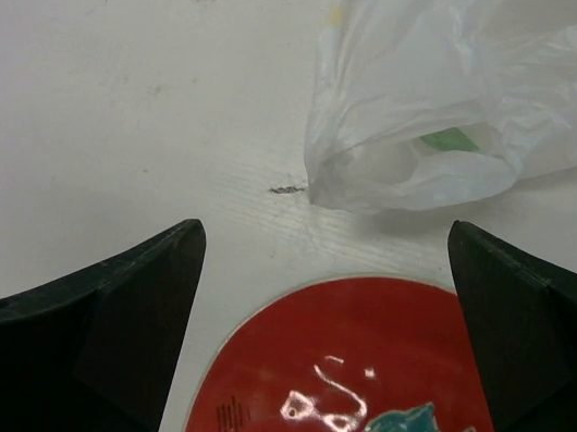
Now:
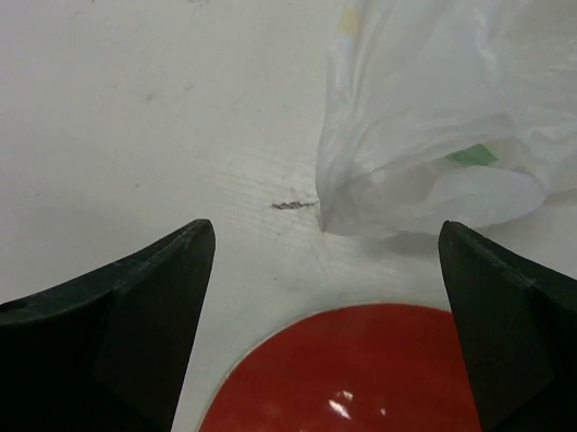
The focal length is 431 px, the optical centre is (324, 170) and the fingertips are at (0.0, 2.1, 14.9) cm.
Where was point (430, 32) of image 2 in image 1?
[410, 26]
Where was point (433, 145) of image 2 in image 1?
[409, 126]
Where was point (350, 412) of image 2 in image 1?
[339, 377]
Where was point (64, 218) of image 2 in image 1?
[76, 201]
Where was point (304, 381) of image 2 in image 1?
[296, 348]
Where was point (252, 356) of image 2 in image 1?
[247, 326]
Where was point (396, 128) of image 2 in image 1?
[378, 110]
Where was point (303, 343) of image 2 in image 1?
[296, 313]
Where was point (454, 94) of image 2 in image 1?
[431, 81]
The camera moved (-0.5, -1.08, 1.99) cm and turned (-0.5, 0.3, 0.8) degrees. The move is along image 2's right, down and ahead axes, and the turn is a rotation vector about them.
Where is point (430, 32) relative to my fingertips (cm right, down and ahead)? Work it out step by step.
Same point in image 1: (410, 26)
Lens distortion: small
With the camera's turn undone = (410, 26) rotated by (0.5, -0.3, -0.8) degrees = (406, 21)
Parallax in x = 406 − 430 = -24 px
Pixels from centre = 406 − 324 = 82 px
Depth = (focal length × move right − pixels from centre × move ahead) ÷ parallax = (431 × (-0.5) − 82 × 1.99) ÷ (-24) = (-215.5 − 163.18) ÷ (-24) = -378.68 ÷ (-24) = 15.8 cm
Right of the camera = (x − centre x) × depth ÷ focal length = (430 − 324) × 15.8 ÷ 431 = 3.9 cm
Down from the camera = (y − centre y) × depth ÷ focal length = (32 − 170) × 15.8 ÷ 431 = -5.1 cm
Offset = (right, down, depth) − fingertips = (3.9, -5.1, 15.8) − (0.0, 2.1, 14.9) = (3.9, -7.2, 0.9) cm
If I closed now, would that point be between the fingertips? no
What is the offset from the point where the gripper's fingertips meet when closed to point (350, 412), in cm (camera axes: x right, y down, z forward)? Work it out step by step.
Same point in image 1: (339, 377)
Lens distortion: small
With the camera's turn undone = (339, 377) rotated by (0.5, -0.3, -0.8) degrees = (340, 372)
Parallax in y = 372 − 412 = -40 px
Pixels from centre = 372 − 170 = 202 px
Depth = (focal length × move down − pixels from centre × move ahead) ÷ parallax = (431 × (-1.08) − 202 × 1.99) ÷ (-40) = (-465.48 − 401.98) ÷ (-40) = -867.46 ÷ (-40) = 21.7 cm
Right of the camera ≈ 1.3 cm
Down from the camera ≈ 12.4 cm
Offset = (right, down, depth) − fingertips = (1.3, 12.4, 21.7) − (0.0, 2.1, 14.9) = (1.3, 10.3, 6.8) cm
If I closed now, would that point be between the fingertips? no
